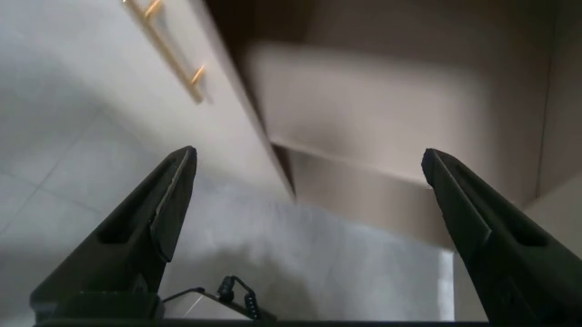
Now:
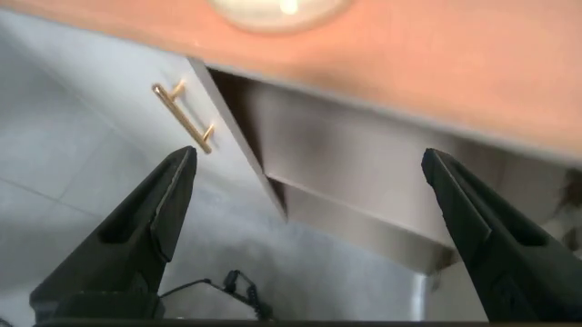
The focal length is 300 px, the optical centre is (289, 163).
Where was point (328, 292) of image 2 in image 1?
[345, 282]
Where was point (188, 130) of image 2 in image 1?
[170, 65]
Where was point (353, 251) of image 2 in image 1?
[369, 235]
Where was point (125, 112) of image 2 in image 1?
[105, 72]
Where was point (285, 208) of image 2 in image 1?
[292, 186]
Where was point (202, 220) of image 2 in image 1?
[203, 211]
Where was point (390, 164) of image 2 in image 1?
[412, 120]
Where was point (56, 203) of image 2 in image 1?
[38, 189]
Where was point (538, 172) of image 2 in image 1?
out of view
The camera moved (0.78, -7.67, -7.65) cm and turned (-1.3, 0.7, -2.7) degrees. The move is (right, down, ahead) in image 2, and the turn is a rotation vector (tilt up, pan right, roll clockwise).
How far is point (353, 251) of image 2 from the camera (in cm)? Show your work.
In image 1: (369, 235)
Lens distortion: small
Without the rotation = (369, 235) rotated by (1.3, -0.7, 2.7) degrees = (361, 231)
Disparity in y = 231 - 251 = -20 px
Pixels from centre = 231 - 163 = 68 px
Depth = (focal length * move down - pixels from centre * move ahead) / disparity = (300 * (-7.67) - 68 * (-7.65)) / (-20) = (-2301 - (-520.2)) / (-20) = -1780.8 / (-20) = 89.0 cm
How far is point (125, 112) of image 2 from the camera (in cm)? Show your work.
In image 1: (105, 72)
Lens distortion: small
Without the rotation = (105, 72) rotated by (1.3, -0.7, 2.7) degrees = (103, 55)
Disparity in y = 55 - 112 = -57 px
Pixels from centre = 55 - 163 = -108 px
Depth = (focal length * move down - pixels from centre * move ahead) / disparity = (300 * (-7.67) - (-108) * (-7.65)) / (-57) = (-2301 - 826.2) / (-57) = -3127.2 / (-57) = 54.9 cm
